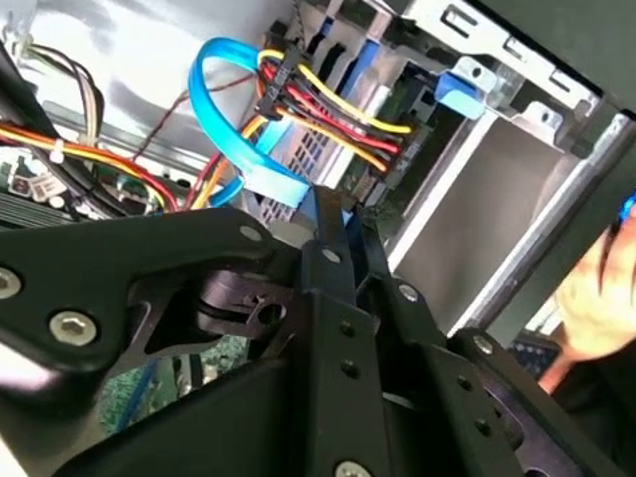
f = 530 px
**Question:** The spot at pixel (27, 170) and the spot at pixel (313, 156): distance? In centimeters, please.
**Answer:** 17.2 cm

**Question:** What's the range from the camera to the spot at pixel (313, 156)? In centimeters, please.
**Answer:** 21.9 cm

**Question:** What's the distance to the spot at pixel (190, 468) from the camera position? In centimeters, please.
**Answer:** 6.3 cm

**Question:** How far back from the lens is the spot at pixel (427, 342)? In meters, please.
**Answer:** 0.110 m

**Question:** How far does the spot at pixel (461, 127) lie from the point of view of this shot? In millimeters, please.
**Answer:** 196 mm

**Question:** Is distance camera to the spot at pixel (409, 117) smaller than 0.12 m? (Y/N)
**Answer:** N

